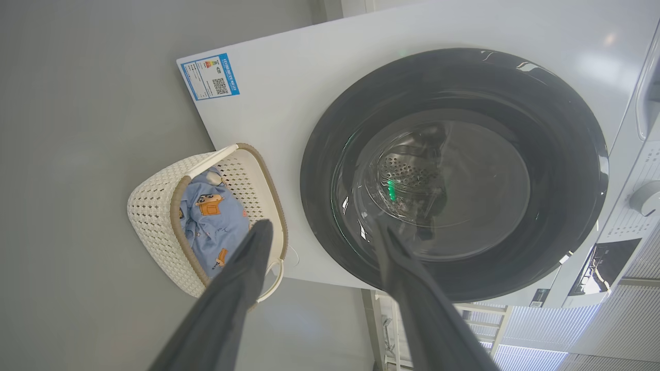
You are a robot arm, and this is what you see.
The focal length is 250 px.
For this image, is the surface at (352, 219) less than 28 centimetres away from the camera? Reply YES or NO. NO
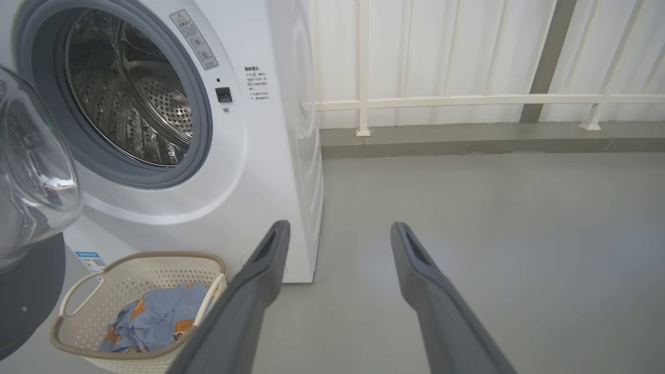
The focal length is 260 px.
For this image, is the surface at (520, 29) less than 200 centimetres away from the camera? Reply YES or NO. YES
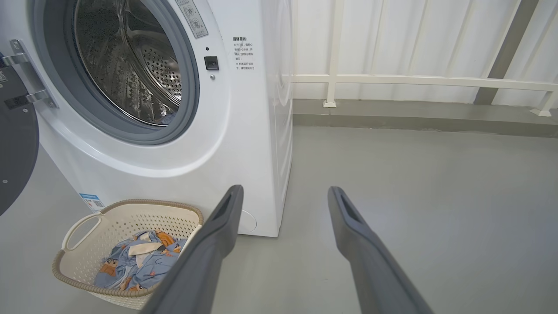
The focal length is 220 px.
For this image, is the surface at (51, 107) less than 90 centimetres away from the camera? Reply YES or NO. YES
